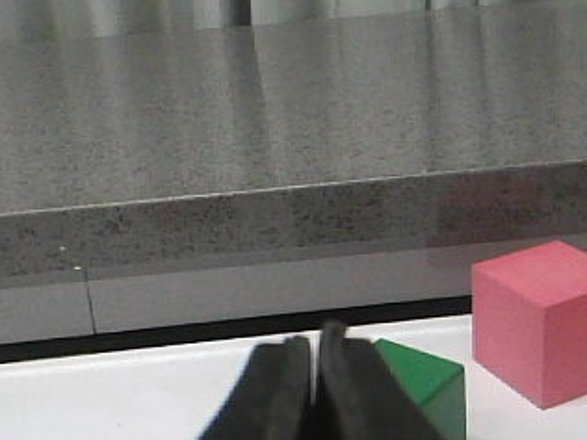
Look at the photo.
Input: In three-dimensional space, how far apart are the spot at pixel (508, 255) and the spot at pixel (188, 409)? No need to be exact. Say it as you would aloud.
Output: twenty centimetres
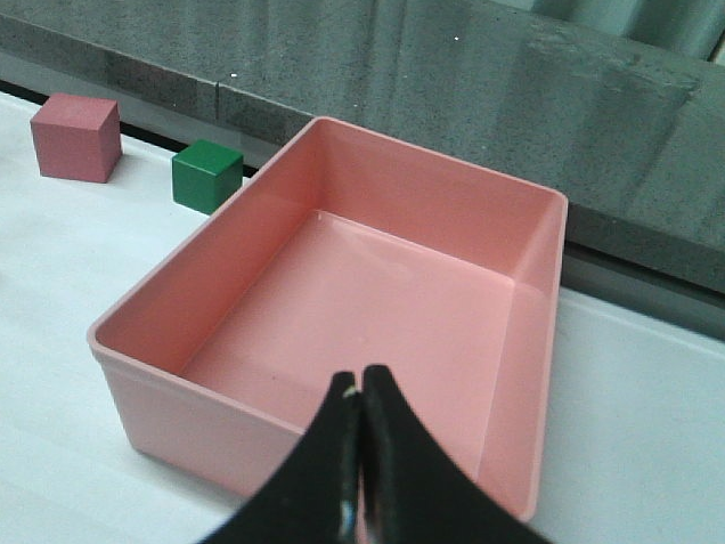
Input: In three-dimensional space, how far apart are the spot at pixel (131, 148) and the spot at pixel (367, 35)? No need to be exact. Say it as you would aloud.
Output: thirty-four centimetres
